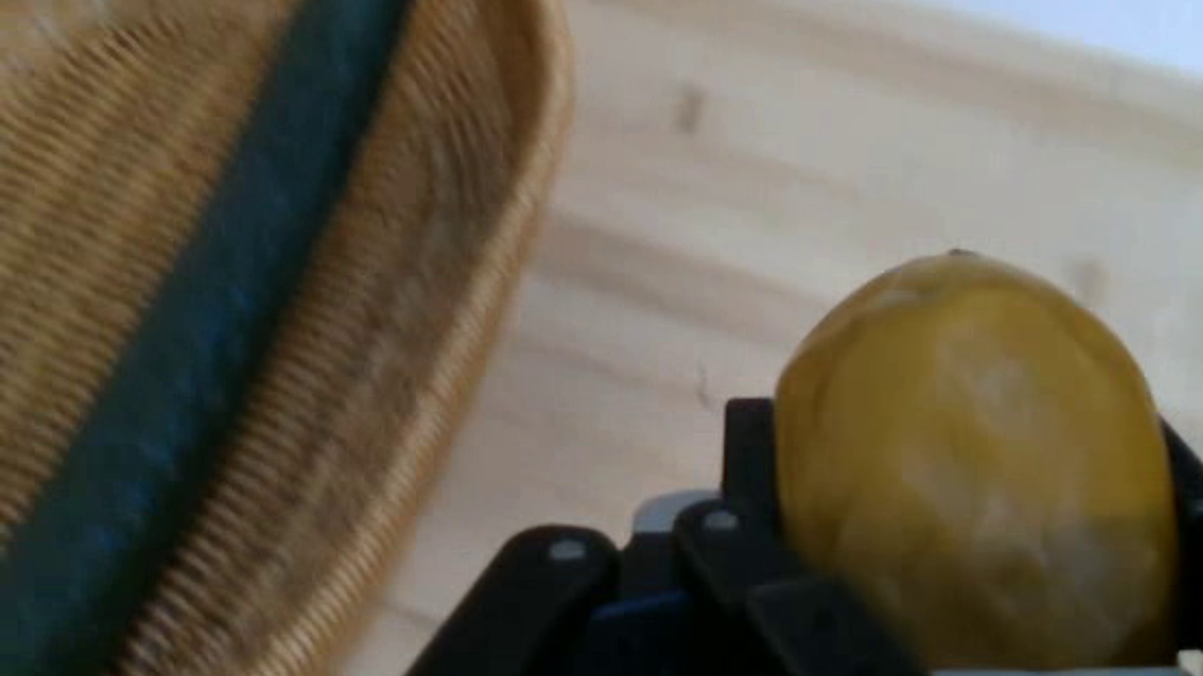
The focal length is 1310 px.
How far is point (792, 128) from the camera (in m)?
0.48
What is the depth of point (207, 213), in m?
0.38
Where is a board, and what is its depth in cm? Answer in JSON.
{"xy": [787, 135], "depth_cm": 47.5}
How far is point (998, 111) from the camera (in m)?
0.48
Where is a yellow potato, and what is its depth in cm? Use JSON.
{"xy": [969, 449], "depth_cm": 14.1}
